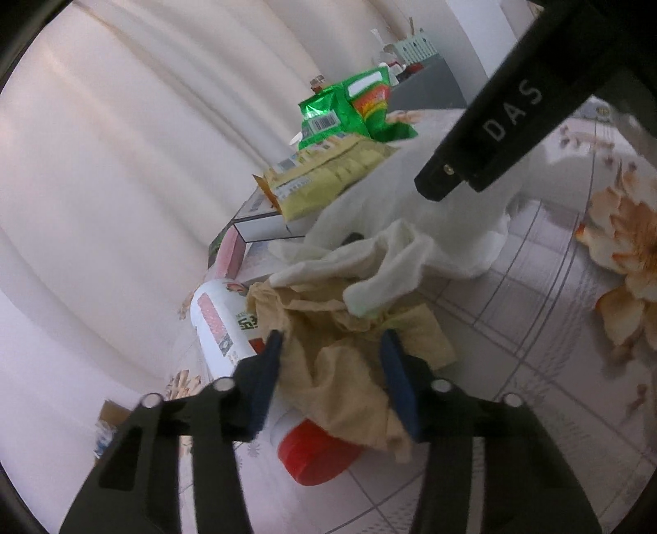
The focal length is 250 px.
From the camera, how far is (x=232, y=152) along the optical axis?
29.33 inches

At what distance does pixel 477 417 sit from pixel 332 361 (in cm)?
6.0

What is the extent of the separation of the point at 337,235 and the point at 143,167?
2.755 feet

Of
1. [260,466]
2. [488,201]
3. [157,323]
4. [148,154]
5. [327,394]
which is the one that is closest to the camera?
[327,394]

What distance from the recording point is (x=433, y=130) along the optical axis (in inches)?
9.49

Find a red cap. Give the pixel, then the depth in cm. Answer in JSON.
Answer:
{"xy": [316, 452], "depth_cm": 8.7}

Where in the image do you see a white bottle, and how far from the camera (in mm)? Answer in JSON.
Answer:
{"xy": [218, 321], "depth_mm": 163}

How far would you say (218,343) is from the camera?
149mm

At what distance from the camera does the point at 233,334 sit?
0.144 meters

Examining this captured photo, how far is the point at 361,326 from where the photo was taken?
110 mm

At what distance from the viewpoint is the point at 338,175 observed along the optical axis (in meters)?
0.158

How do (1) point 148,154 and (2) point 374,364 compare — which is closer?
(2) point 374,364

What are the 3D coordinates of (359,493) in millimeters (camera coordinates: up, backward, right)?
(-113, -96, 16)

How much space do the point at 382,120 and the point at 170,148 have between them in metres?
0.754

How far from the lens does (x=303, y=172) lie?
173mm

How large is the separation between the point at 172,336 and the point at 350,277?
921 millimetres

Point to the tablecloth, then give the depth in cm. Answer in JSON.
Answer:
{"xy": [534, 329], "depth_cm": 9.1}

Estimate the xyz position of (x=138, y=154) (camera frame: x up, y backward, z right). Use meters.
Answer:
(0.405, -0.587, -0.627)

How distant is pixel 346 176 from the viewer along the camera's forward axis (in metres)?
0.156

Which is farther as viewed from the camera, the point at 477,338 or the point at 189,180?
the point at 189,180
